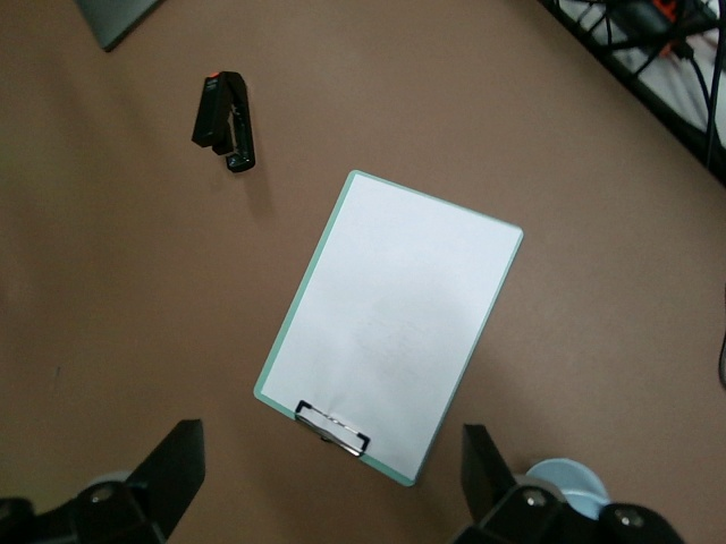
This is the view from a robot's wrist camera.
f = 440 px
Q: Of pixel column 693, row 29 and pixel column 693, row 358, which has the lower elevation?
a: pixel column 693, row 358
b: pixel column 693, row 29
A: a
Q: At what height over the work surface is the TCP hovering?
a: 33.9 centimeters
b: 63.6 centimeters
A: a
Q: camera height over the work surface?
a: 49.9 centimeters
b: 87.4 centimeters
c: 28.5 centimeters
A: a
